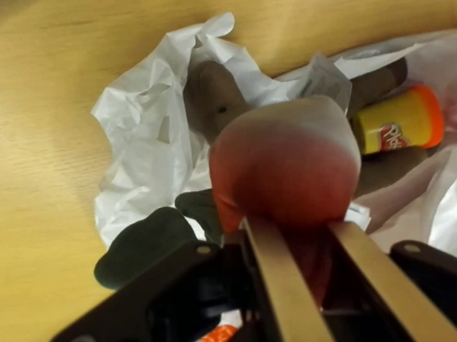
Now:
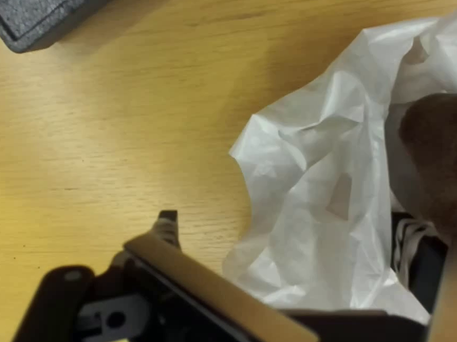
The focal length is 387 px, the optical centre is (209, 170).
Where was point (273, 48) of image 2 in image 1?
[101, 43]
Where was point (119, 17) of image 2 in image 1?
out of view
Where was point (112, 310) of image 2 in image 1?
on the gripper
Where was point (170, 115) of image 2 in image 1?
[36, 88]
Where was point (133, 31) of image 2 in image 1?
out of view
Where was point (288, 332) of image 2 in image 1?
on the gripper
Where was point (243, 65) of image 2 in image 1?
[83, 54]
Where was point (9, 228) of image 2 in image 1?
out of view
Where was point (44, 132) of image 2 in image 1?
out of view
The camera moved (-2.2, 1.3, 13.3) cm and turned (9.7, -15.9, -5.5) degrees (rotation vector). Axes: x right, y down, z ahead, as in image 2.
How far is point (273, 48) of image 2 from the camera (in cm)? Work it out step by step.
Same point in image 1: (101, 43)
Lens distortion: small
Corrected for the turn = (101, 43) rotated by (-9.7, 15.9, 5.5) degrees = (222, 112)
Shift in y = 112 - 48 = 64 px
Pixels from centre = 112 - 170 = -58 px
Depth = (focal length × move down - pixels from centre × move ahead) / shift = (387 × 1.3 - (-58) × 13.3) / 64 = (503.1 - (-771.4)) / 64 = 1274.5 / 64 = 19.9 cm
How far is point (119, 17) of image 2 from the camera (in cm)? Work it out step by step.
Same point in image 1: out of view, so can't triangulate
Estimated depth ≈ 21.1 cm
